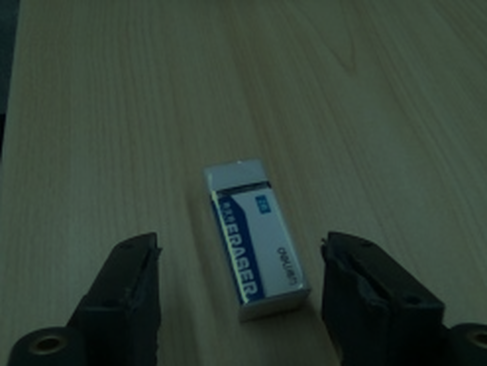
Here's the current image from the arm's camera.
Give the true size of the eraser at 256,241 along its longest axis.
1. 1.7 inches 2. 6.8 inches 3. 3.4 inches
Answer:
1.
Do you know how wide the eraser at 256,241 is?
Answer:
0.7 inches.
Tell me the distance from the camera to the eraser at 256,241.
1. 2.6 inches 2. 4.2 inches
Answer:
2.
